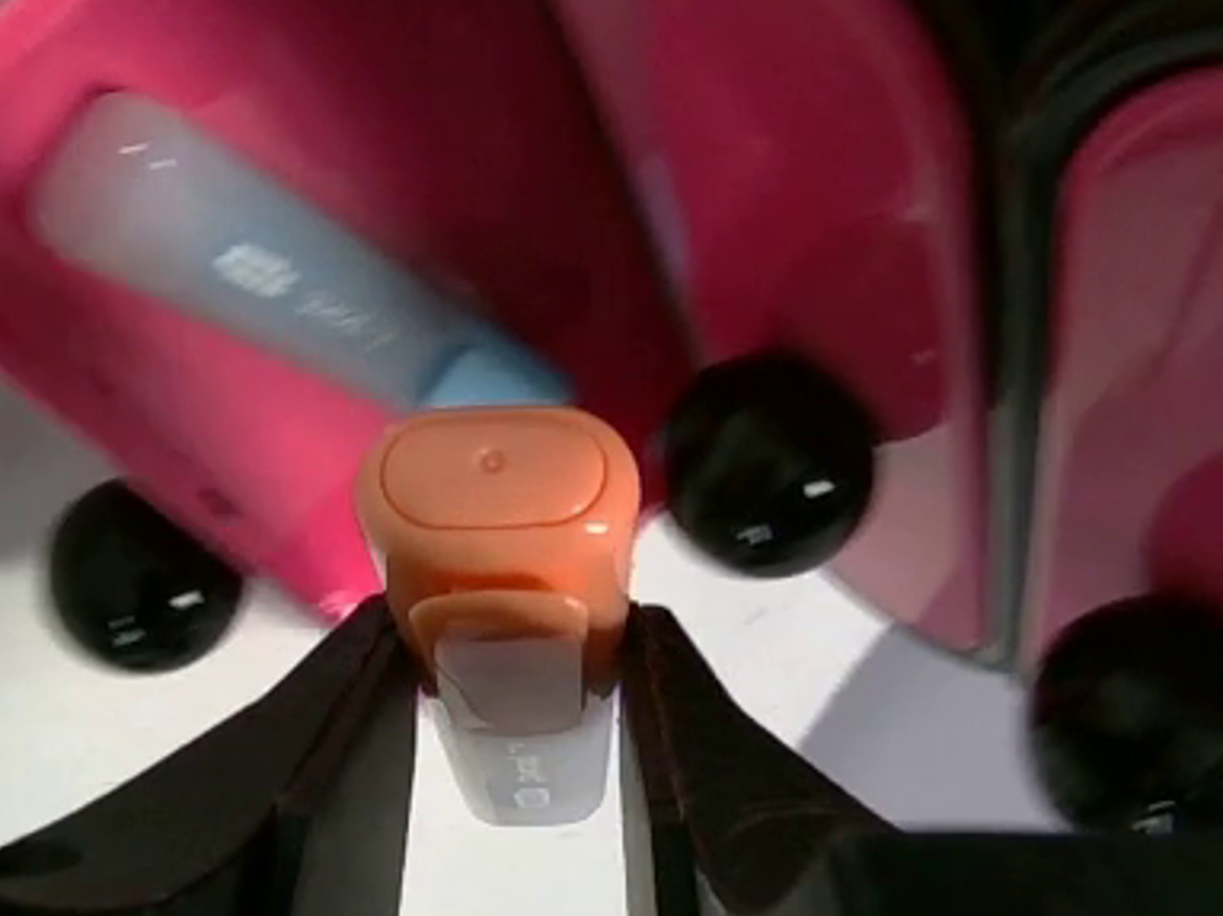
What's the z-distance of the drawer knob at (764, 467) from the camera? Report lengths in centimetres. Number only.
15.9

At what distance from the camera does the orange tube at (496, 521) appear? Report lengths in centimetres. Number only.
11.2

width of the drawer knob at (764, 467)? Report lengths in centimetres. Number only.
2.8

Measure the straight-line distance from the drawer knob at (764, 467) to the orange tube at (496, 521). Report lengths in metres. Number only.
0.057

